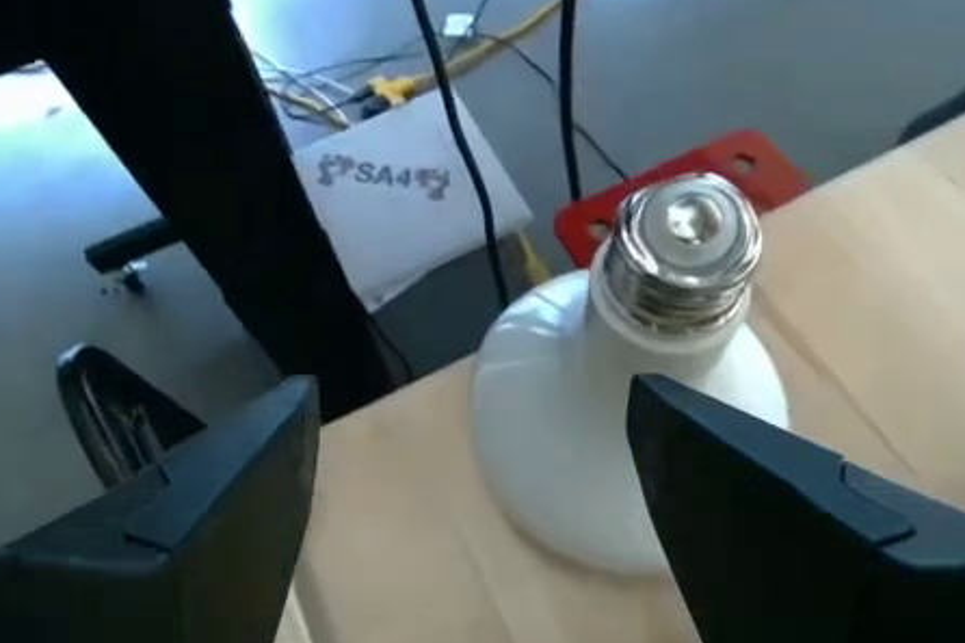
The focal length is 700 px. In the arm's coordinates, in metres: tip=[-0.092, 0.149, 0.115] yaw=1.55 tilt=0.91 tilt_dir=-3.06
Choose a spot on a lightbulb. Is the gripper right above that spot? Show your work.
Lightbulb: at (557, 431)
Spot straight below the gripper: (509, 556)
Offset right in the image ~ 0.015 m
Offset up in the image ~ 0.024 m
Image right, in the arm's axes = (cos(yaw), sin(yaw)) = (cos(1.55), sin(1.55)) = (0.021, 1.000)
Image up, in the arm's axes = (-sin(yaw), cos(yaw)) = (-1.000, 0.021)
Move = offset right * image right + offset up * image up = 0.015 * (0.021, 1.000) + 0.024 * (-1.000, 0.021) = (-0.024, 0.016) m
New position = tip + move = (-0.092, 0.149) + (-0.024, 0.016) = (-0.116, 0.165) m
Distance to move = sqrt((-0.024)**2 + 0.016**2) = 0.029 m
Lined up (within 0.02 m)? 0.029 >= 0.02, so no
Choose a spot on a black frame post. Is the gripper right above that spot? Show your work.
Black frame post: at (265, 172)
Spot straight below the gripper: (509, 556)
Offset right in the image ~ -0.121 m
Offset up in the image ~ 0.212 m
Image right, in the arm's axes = (cos(yaw), sin(yaw)) = (cos(1.55), sin(1.55)) = (0.021, 1.000)
Image up, in the arm's axes = (-sin(yaw), cos(yaw)) = (-1.000, 0.021)
Move = offset right * image right + offset up * image up = -0.121 * (0.021, 1.000) + 0.212 * (-1.000, 0.021) = (-0.215, -0.117) m
New position = tip + move = (-0.092, 0.149) + (-0.215, -0.117) = (-0.307, 0.032) m
Distance to move = sqrt((-0.215)**2 + (-0.117)**2) = 0.245 m
Lined up (within 0.02 m)? 0.245 >= 0.02, so no
